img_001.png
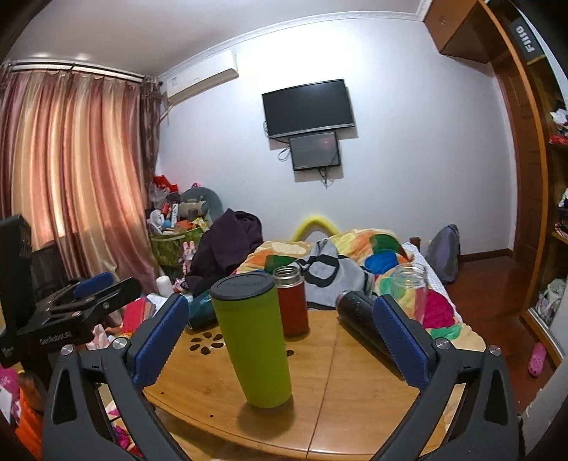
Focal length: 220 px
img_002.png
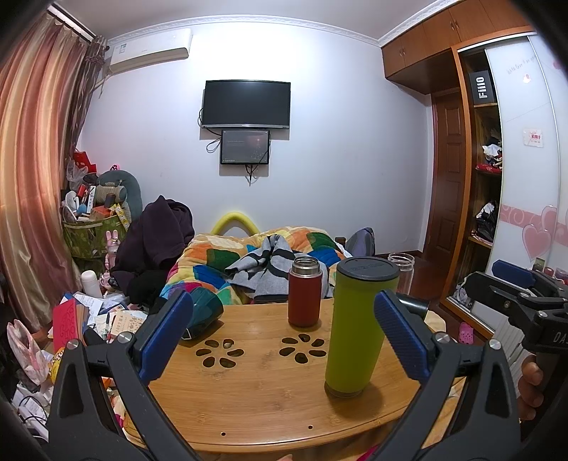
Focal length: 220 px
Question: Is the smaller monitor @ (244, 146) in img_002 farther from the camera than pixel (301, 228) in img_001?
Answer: no

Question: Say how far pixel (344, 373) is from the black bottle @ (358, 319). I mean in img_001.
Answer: 10 centimetres

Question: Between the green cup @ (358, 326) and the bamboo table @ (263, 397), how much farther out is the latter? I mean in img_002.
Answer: 3 centimetres

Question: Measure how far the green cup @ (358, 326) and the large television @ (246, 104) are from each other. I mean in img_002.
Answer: 186 centimetres

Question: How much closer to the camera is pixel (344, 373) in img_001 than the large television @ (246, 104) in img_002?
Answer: 133 centimetres

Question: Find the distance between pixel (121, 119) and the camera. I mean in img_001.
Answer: 154 centimetres

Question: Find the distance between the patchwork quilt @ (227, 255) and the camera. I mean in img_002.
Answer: 95 centimetres

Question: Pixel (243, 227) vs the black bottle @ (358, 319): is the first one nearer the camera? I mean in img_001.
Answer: no

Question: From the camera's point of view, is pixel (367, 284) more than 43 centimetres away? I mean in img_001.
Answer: yes

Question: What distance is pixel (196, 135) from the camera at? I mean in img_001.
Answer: 203 centimetres

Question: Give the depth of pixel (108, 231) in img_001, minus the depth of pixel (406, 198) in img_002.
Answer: -78 centimetres

